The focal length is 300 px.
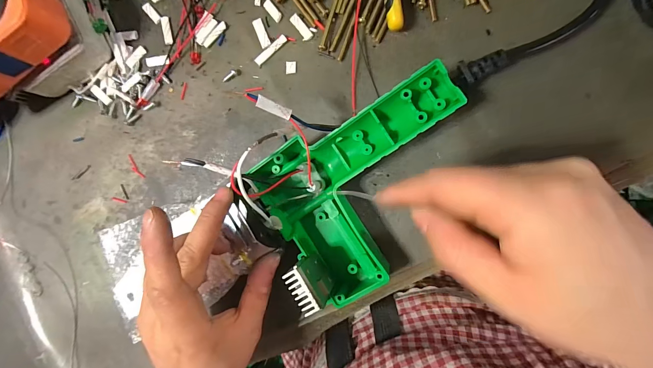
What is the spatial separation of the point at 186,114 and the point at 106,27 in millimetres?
102

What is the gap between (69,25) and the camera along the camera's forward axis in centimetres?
22.0

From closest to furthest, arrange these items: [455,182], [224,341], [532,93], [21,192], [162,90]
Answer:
[455,182] < [224,341] < [532,93] < [162,90] < [21,192]

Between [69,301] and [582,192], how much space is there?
38.0cm

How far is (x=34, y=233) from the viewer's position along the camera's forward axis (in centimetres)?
28.0

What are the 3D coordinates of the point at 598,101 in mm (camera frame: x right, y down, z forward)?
(184, -56, 200)

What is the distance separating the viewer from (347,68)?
0.224 meters

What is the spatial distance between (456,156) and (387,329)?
165 mm

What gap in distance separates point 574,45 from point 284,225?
0.768ft

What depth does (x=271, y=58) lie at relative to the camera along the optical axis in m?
0.233

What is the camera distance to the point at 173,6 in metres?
0.248

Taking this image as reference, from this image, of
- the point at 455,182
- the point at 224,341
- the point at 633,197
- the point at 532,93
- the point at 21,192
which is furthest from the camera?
the point at 633,197

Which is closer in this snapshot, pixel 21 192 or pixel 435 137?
pixel 435 137

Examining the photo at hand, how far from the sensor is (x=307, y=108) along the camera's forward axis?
9.02 inches

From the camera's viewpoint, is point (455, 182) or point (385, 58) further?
point (385, 58)

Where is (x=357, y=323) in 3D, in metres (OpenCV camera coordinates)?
(0.030, 0.133, 0.284)

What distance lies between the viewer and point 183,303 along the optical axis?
0.509 ft

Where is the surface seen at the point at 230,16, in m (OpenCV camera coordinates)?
(-0.077, -0.134, 0.237)

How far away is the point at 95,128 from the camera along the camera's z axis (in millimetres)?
263

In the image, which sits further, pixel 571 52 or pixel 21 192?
pixel 21 192

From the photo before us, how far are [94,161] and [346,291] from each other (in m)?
0.250

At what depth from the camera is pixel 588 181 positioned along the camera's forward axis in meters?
0.103

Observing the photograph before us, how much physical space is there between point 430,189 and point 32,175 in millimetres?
353
